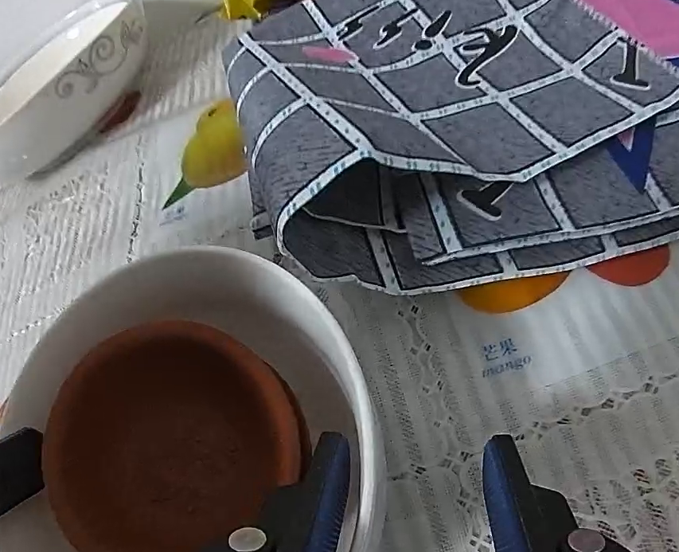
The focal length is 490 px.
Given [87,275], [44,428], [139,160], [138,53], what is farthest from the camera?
[138,53]

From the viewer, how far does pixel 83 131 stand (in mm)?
297

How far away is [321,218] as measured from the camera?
156mm

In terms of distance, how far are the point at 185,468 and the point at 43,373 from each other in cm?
5.8

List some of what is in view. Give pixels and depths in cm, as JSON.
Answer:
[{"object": "folded grey checked cloth", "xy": [525, 99], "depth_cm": 17.4}, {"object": "white bowl", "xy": [215, 274], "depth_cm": 13.3}]

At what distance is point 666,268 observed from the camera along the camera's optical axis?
0.480ft

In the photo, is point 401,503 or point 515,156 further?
point 515,156

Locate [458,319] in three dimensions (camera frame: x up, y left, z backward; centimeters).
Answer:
(-1.5, -4.0, -16.1)

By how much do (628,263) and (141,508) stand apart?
0.569 ft

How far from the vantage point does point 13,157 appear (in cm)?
27.6

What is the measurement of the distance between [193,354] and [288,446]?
0.035m

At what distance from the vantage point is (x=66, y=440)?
111 mm

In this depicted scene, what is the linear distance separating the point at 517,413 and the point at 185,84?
0.981 feet

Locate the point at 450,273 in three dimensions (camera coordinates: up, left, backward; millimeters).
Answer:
(1, -35, -151)

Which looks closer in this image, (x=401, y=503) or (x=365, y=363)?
(x=401, y=503)

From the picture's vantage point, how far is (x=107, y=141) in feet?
1.007

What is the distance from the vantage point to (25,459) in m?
0.116

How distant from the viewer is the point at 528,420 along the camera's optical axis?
0.446 feet
